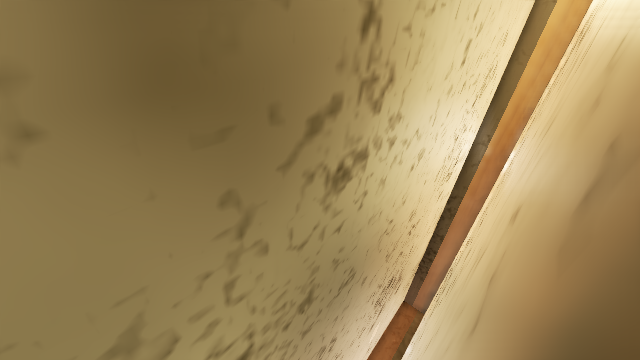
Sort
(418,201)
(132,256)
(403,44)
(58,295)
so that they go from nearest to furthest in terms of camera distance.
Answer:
(58,295)
(132,256)
(403,44)
(418,201)

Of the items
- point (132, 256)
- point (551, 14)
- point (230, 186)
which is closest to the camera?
point (132, 256)

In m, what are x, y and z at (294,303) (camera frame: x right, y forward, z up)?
(-0.032, 0.342, -0.154)

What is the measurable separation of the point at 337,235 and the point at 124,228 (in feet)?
0.858

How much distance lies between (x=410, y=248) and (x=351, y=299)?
474 mm

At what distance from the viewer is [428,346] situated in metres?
0.174

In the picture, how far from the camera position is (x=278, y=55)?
0.535 feet

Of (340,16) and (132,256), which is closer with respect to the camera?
(132,256)

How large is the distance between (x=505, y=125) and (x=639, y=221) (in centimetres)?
124.1

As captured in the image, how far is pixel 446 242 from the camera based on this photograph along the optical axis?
1392 mm

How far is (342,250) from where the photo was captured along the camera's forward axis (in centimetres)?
40.2

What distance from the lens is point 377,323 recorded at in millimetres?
1137

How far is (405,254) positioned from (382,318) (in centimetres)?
44.5

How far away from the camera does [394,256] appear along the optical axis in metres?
0.781

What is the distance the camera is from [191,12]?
117mm

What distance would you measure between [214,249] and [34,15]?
144 mm

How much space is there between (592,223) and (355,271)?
1.661 feet

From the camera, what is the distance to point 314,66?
0.191 meters

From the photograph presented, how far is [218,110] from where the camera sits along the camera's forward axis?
0.481 feet

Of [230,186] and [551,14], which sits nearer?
[230,186]

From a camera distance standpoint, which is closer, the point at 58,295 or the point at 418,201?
the point at 58,295

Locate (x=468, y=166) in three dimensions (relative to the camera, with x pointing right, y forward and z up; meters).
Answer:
(0.641, 1.184, 0.058)

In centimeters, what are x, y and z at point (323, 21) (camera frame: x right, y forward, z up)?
(0.2, 18.0, 10.4)
